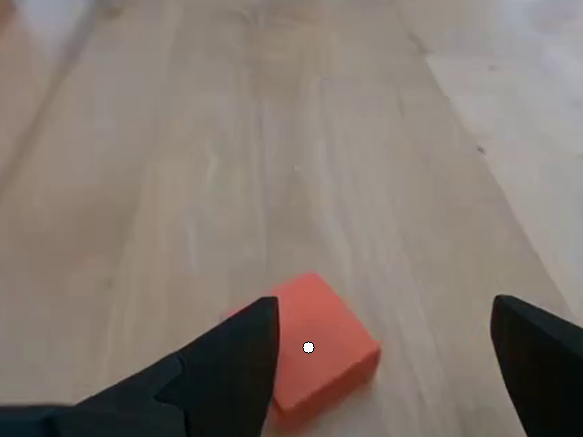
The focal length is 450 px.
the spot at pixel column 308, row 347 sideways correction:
left: 1.8 cm
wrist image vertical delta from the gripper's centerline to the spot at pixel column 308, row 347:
down: 0.9 cm
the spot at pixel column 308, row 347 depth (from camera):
11.1 cm
